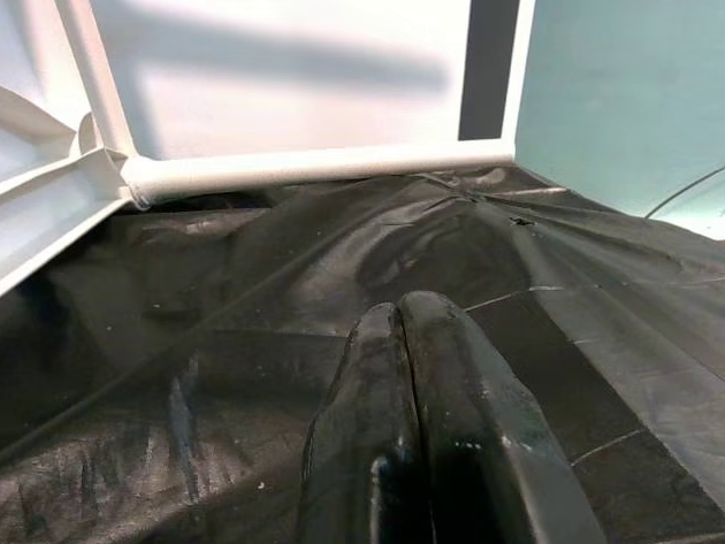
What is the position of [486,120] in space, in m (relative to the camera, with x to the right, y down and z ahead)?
(0.195, -0.239, 0.729)

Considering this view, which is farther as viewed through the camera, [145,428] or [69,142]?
[69,142]

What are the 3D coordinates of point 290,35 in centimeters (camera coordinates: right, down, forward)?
(-9.3, -30.9, 60.3)

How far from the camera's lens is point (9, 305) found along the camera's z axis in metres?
0.250

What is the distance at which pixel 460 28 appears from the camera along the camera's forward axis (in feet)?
2.173

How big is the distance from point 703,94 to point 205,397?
0.925 m

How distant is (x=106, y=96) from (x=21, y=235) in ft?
0.532

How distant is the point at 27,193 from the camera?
1.079 ft

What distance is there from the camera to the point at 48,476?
15.7 cm

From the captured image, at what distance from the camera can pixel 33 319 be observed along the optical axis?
239 millimetres

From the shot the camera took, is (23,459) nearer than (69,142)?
Yes

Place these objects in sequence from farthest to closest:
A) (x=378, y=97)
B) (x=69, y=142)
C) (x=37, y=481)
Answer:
(x=378, y=97) → (x=69, y=142) → (x=37, y=481)

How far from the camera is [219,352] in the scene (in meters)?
0.215

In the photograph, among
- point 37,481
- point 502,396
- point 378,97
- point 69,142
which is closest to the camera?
point 502,396

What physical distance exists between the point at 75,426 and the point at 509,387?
6.90 inches

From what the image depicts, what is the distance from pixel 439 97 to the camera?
69.7cm

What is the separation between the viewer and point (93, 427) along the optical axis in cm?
17.6

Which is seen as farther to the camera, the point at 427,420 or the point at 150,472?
the point at 150,472

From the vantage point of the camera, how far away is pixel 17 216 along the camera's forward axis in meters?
0.317

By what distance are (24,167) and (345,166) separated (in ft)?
0.834

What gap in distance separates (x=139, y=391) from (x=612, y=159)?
834mm

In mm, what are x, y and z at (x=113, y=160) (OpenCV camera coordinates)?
(-230, -103, 429)

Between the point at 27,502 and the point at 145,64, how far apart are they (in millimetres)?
562
